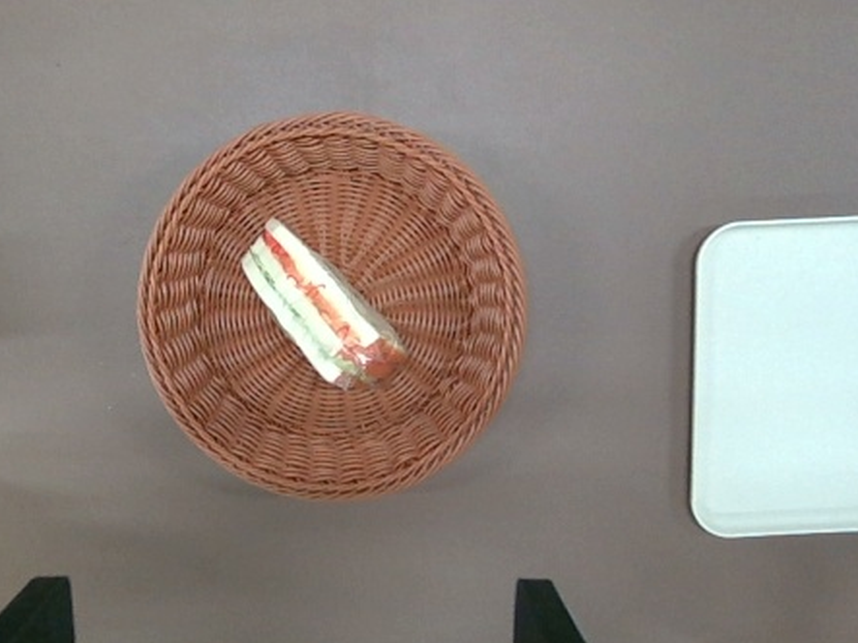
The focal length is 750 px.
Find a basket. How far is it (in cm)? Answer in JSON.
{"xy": [196, 376], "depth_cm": 60.6}
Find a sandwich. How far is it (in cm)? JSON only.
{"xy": [322, 303], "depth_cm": 51.6}
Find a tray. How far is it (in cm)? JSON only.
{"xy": [837, 376], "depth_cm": 62.2}
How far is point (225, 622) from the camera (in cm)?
66.8
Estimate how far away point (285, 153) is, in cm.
56.4
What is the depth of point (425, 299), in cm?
60.6
